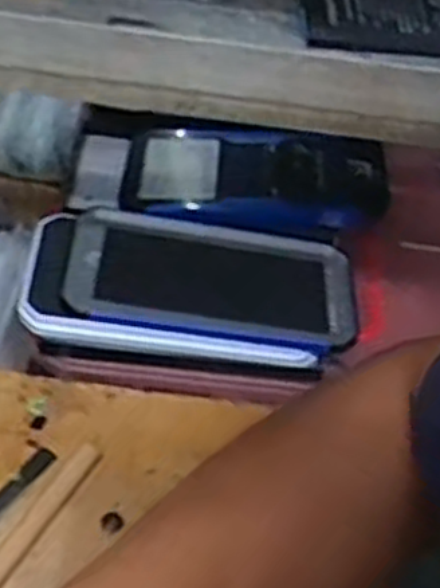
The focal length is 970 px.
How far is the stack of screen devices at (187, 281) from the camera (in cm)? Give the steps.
Edge pixels: (24, 272), (356, 314)
True span ≈ 20.6 cm
Apparent span = √((356 − 24)² + (314 − 272)²) = 335 px
Depth = focal length × true span ÷ apparent span = 970 × 20.6 ÷ 335 = 59.6 cm
